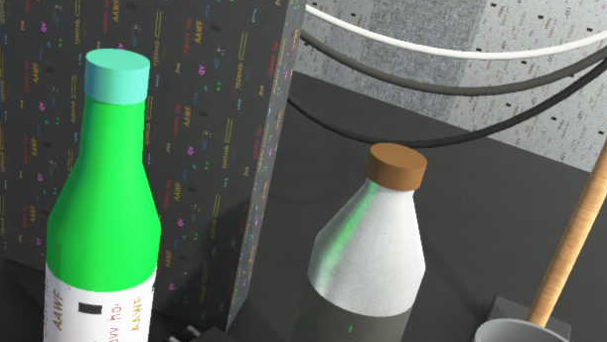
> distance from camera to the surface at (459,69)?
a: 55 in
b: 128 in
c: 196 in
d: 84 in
d: 84 in
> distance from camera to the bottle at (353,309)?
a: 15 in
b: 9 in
a: 15 in
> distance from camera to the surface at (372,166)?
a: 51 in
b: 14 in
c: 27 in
b: 14 in
